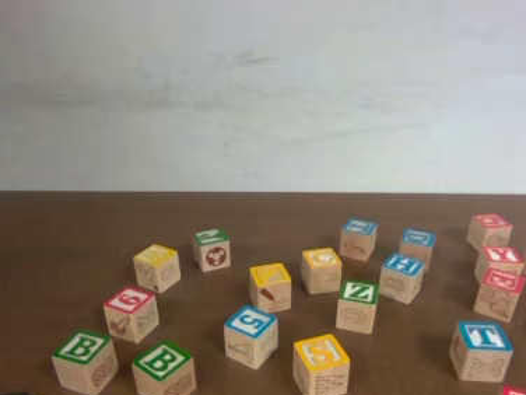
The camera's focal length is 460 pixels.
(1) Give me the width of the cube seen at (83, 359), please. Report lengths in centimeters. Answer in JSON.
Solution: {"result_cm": 4.7}
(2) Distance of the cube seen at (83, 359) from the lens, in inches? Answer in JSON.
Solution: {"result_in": 12.0}
